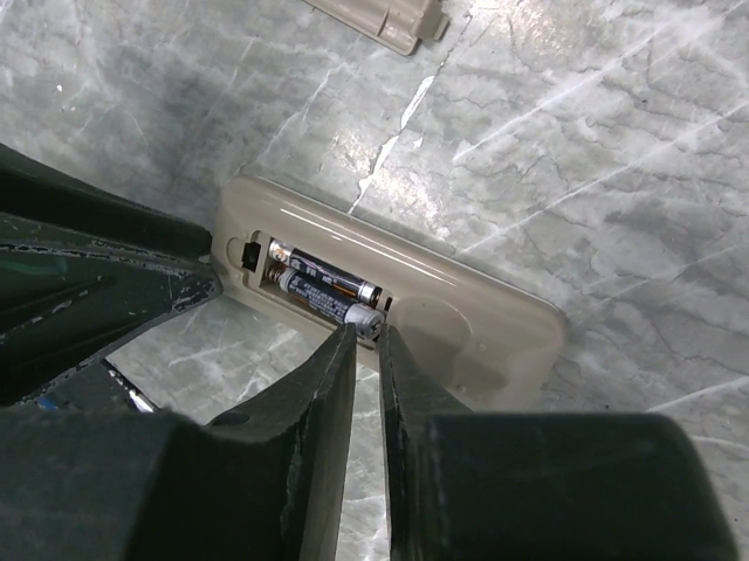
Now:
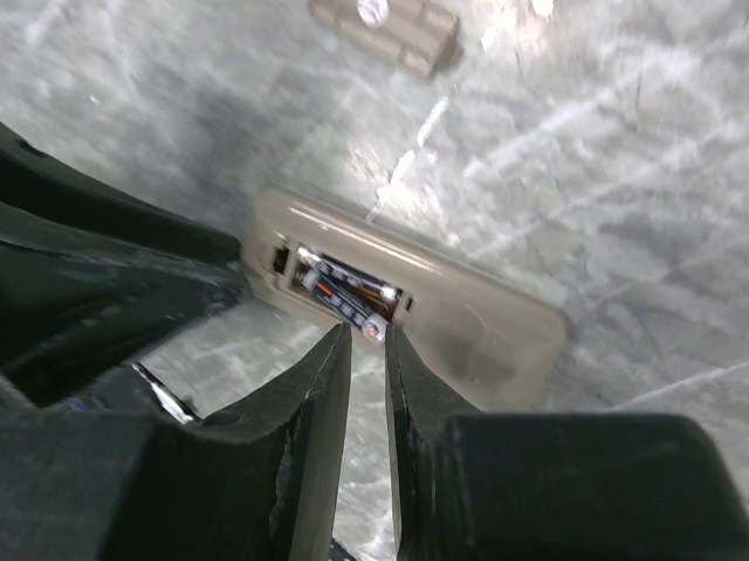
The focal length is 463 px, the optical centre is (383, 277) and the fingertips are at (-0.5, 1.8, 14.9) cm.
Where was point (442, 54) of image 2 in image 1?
[427, 26]
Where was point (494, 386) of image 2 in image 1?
[484, 395]
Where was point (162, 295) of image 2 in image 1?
[120, 289]
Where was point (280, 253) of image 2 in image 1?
[249, 248]
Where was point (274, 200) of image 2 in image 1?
[245, 192]
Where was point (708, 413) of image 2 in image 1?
[732, 427]
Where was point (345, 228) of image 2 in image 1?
[323, 222]
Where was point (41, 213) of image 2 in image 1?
out of view
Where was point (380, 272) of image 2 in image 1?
[359, 270]
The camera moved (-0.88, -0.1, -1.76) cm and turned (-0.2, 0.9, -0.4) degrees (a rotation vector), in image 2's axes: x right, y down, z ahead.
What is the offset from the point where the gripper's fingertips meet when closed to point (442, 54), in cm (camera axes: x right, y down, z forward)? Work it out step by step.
Same point in image 1: (427, 26)
Lens distortion: small
With the camera's turn undone = (427, 26) rotated by (0.2, -0.9, 0.4) degrees = (422, 25)
Disparity in y = 25 − 54 = -29 px
Pixels from centre = 25 − 277 = -252 px
Depth = (focal length × move down − pixels from centre × move ahead) ÷ disparity = (463 × (-0.1) − (-252) × (-1.76)) ÷ (-29) = (-46.3 − 443.52) ÷ (-29) = -489.82 ÷ (-29) = 16.9 cm
Right of the camera = (x − centre x) × depth ÷ focal length = (442 − 383) × 16.9 ÷ 463 = 2.2 cm
Down from the camera = (y − centre y) × depth ÷ focal length = (54 − 277) × 16.9 ÷ 463 = -8.1 cm
Offset = (right, down, depth) − fingertips = (2.2, -8.1, 16.9) − (-0.5, 1.8, 14.9) = (2.7, -9.9, 2.0) cm
Would the fingertips close on that exact spot? no
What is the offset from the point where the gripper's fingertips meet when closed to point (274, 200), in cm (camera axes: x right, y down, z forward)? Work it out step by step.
Same point in image 1: (245, 192)
Lens distortion: small
With the camera's turn undone = (245, 192) rotated by (0.2, -0.9, 0.4) degrees = (238, 189)
Disparity in x = 238 − 274 = -36 px
Pixels from centre = 238 − 383 = -145 px
Depth = (focal length × move right − pixels from centre × move ahead) ÷ disparity = (463 × (-0.88) − (-145) × (-1.76)) ÷ (-36) = (-407.44 − 255.2) ÷ (-36) = -662.64 ÷ (-36) = 18.4 cm
Right of the camera = (x − centre x) × depth ÷ focal length = (274 − 383) × 18.4 ÷ 463 = -4.3 cm
Down from the camera = (y − centre y) × depth ÷ focal length = (200 − 277) × 18.4 ÷ 463 = -3.1 cm
Offset = (right, down, depth) − fingertips = (-4.3, -3.1, 18.4) − (-0.5, 1.8, 14.9) = (-3.8, -4.9, 3.5) cm
Would the fingertips close on that exact spot? no
